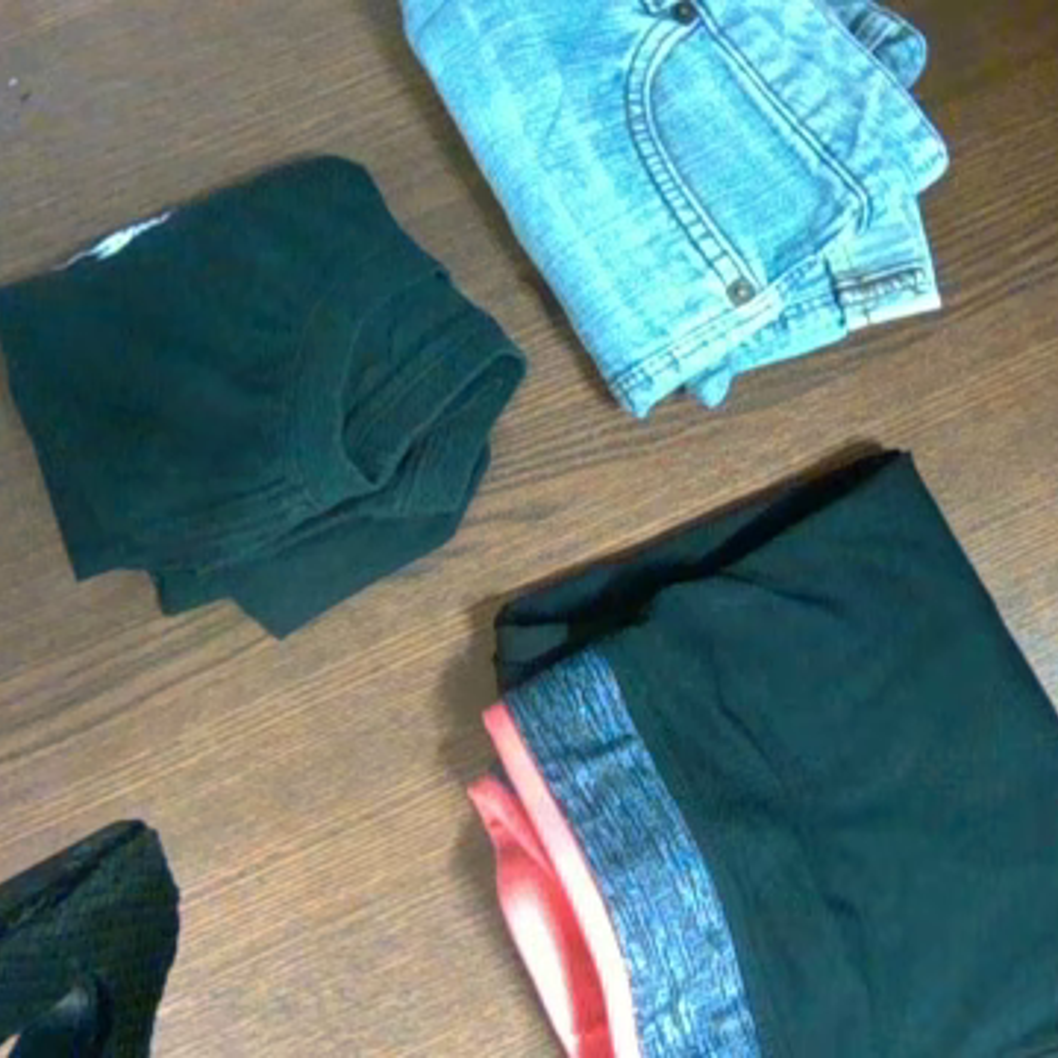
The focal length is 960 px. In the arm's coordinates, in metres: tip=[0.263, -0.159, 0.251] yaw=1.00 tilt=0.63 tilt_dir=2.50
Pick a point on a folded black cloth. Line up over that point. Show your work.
Folded black cloth: pixel (251, 383)
Spot straight below the gripper: (590, 764)
Offset right in the image ≈ -0.121 m
Offset up in the image ≈ 0.130 m
Image right, in the arm's axes = (cos(yaw), sin(yaw)) = (cos(1.00), sin(1.00)) = (0.540, 0.841)
Image up, in the arm's axes = (-sin(yaw), cos(yaw)) = (-0.841, 0.540)
Move = offset right * image right + offset up * image up = -0.121 * (0.540, 0.841) + 0.130 * (-0.841, 0.540) = (-0.175, -0.032) m
Goal = tip + move = (0.263, -0.159) + (-0.175, -0.032) = (0.088, -0.191) m
Length of the move = sqrt((-0.175)^2 + (-0.032)^2) = 0.178 m
Lined up before moving (within 0.02 m)? 0.178 >= 0.02, so no
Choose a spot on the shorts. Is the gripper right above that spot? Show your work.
Shorts: pixel (836, 768)
Spot straight below the gripper: (590, 764)
Offset right in the image ≈ 0.086 m
Offset up in the image ≈ -0.002 m
Image right, in the arm's axes = (cos(yaw), sin(yaw)) = (cos(1.00), sin(1.00)) = (0.540, 0.841)
Image up, in the arm's axes = (-sin(yaw), cos(yaw)) = (-0.841, 0.540)
Move = offset right * image right + offset up * image up = 0.086 * (0.540, 0.841) + (-0.002) * (-0.841, 0.540) = (0.048, 0.071) m
Goal = tip + move = (0.263, -0.159) + (0.048, 0.071) = (0.311, -0.088) m
Length of the move = sqrt(0.048^2 + 0.071^2) = 0.086 m
Lined up (within 0.02 m)? 0.086 >= 0.02, so no
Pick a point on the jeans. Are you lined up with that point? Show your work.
Jeans: pixel (692, 177)
Spot straight below the gripper: (590, 764)
Offset right in the image ≈ 0.034 m
Offset up in the image ≈ 0.208 m
Image right, in the arm's axes = (cos(yaw), sin(yaw)) = (cos(1.00), sin(1.00)) = (0.540, 0.841)
Image up, in the arm's axes = (-sin(yaw), cos(yaw)) = (-0.841, 0.540)
Move = offset right * image right + offset up * image up = 0.034 * (0.540, 0.841) + 0.208 * (-0.841, 0.540) = (-0.157, 0.141) m
Goal = tip + move = (0.263, -0.159) + (-0.157, 0.141) = (0.106, -0.018) m
Length of the move = sqrt((-0.157)^2 + 0.141^2) = 0.211 m
Lined up (within 0.02 m)? 0.211 >= 0.02, so no
